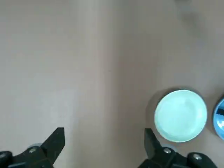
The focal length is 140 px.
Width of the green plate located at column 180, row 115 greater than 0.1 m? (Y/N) Y
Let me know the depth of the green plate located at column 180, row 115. 0.510 m
